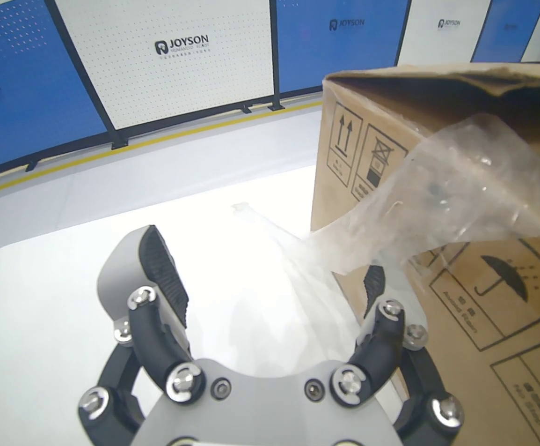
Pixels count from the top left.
Find the distance between the spot at pixel (32, 189) and the spot at pixel (50, 14). Answer in feet. 3.7 feet
What is the distance between the camera and the spot at pixel (50, 14)? Answer in feet. 4.0 feet
Straight-line distance, the spot at pixel (78, 123) to the spot at pixel (238, 311)? Answer in feet. 7.3 feet
Checking: how far is the spot at pixel (32, 189) from my camera right now? Answer in feet. 4.9 feet
What's the range from the camera to the spot at pixel (238, 311)? Answer in feet. 0.7 feet
